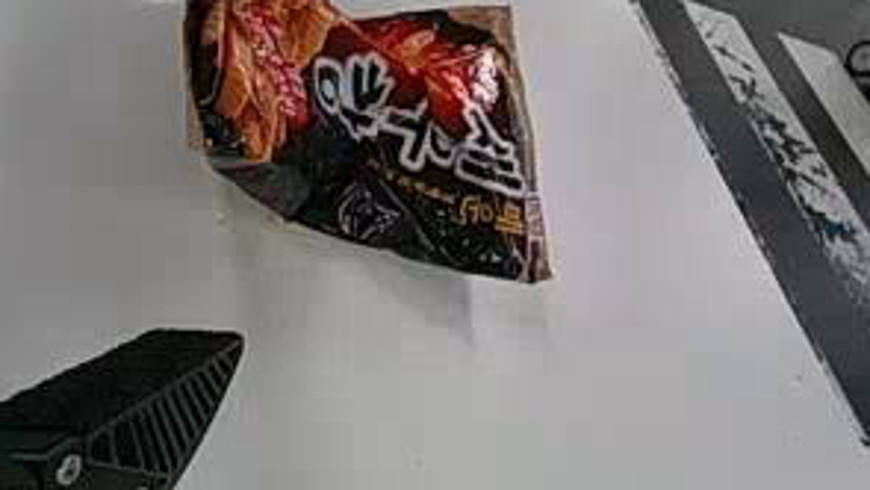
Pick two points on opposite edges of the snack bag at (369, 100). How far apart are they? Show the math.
True size ≈ 16.6 cm
Endpoints: (188, 20), (536, 174)
Size in the image = sqrt((536 - 188)^2 + (174 - 20)^2) = 381 px
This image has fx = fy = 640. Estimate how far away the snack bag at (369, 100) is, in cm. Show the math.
Distance = focal length * true size / size in the image = 640 * 16.6 / 381 = 27.9 cm
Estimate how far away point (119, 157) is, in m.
0.262
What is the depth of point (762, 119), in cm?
244.9
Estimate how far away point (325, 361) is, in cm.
26.0
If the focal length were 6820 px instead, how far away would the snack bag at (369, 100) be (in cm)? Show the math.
Distance = focal length * true size / size in the image = 6820 * 16.6 / 381 = 297.1 cm
